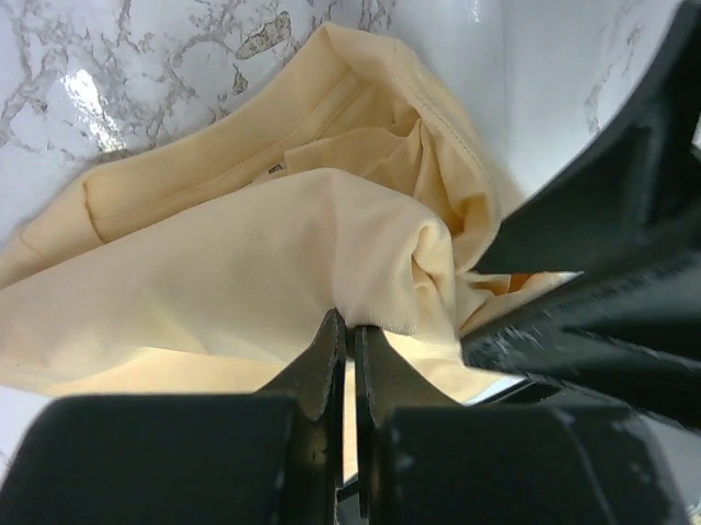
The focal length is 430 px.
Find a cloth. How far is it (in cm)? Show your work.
Location: (183, 270)
Edges: (49, 208), (500, 213)
Size in the image = sqrt((500 - 49)^2 + (213 - 208)^2) = 451 px
Physical size ≈ 18.7 cm
Distance from the camera = focal length * physical size / size in the image = 430 * 18.7 / 451 = 17.8 cm
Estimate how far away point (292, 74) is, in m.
0.182
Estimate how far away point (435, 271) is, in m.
0.151
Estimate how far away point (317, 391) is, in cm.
7.9
